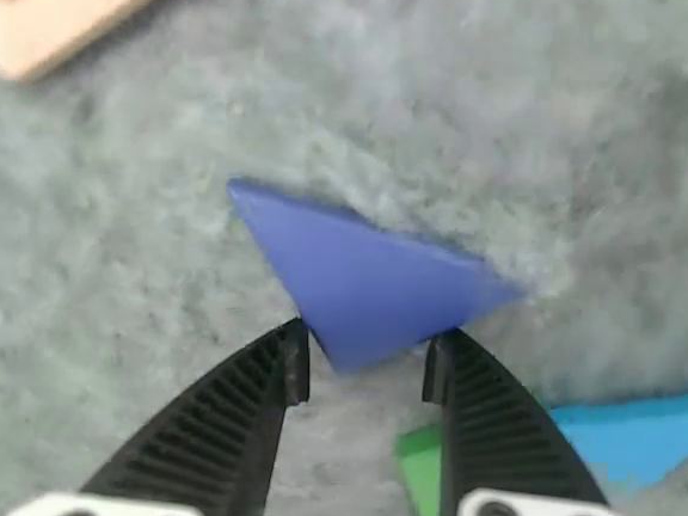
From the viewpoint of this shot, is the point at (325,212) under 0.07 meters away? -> no
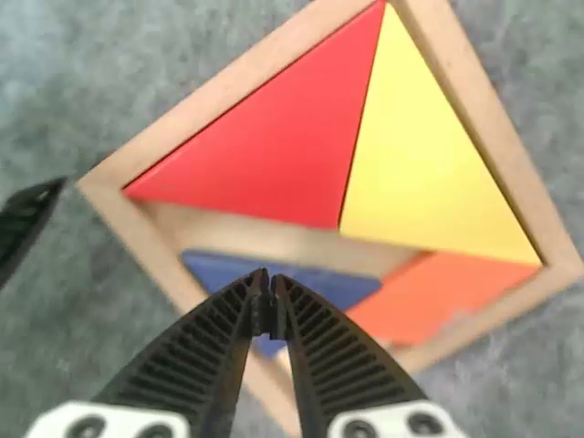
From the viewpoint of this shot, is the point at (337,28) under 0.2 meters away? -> yes
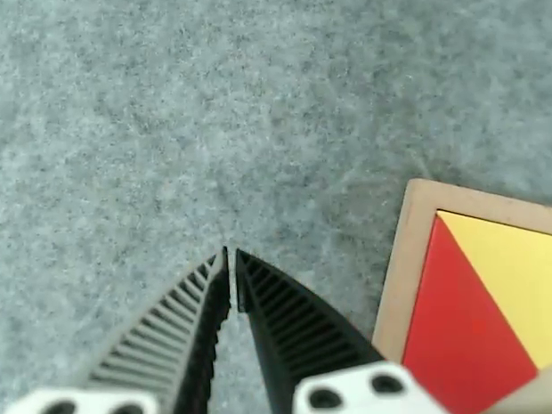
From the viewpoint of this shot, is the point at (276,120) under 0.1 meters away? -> no
